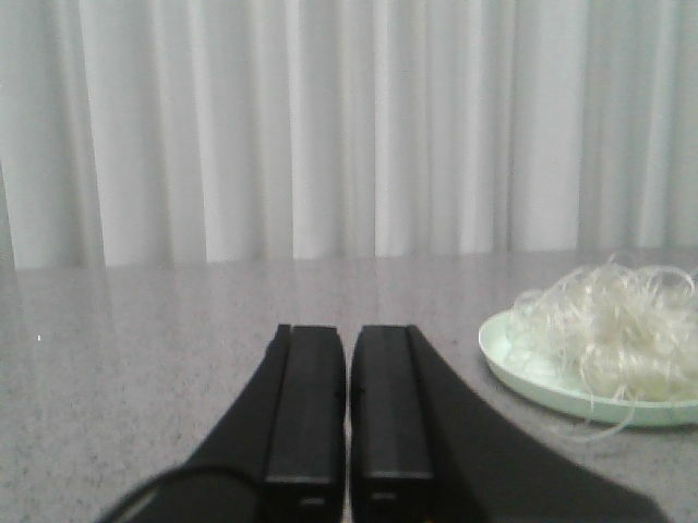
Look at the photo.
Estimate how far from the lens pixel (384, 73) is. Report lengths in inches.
Approx. 29.9 in
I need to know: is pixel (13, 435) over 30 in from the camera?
No
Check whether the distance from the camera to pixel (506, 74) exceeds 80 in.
No
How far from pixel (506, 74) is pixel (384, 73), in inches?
Approx. 7.1 in
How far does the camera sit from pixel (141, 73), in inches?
Approx. 30.5 in
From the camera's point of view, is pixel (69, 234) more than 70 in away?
No
